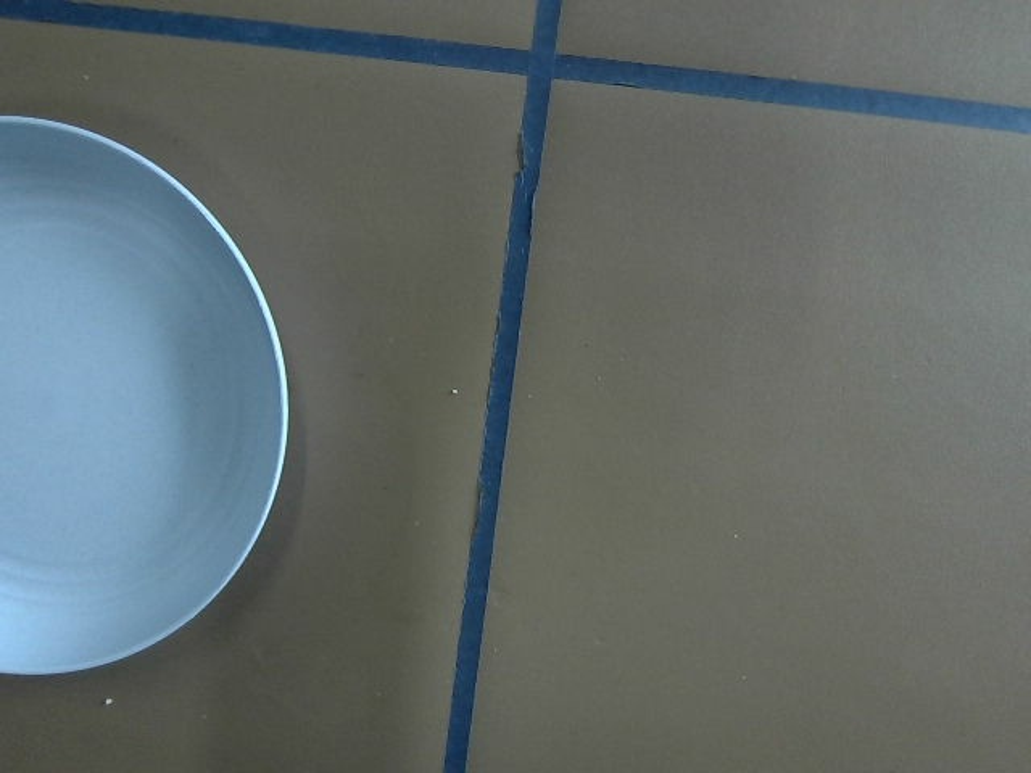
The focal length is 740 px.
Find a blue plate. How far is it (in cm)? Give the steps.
Location: (113, 403)
Opposite edges: (144, 158), (144, 648)
Size in pixels = 648 - 158 = 490 px
Real size ≈ 20.0 cm
Distance from the camera = focal length * real size / size in pixels = 740 * 20.0 / 490 = 30.2 cm
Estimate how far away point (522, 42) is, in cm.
30.8
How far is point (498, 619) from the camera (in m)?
0.332
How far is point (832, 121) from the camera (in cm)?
30.8
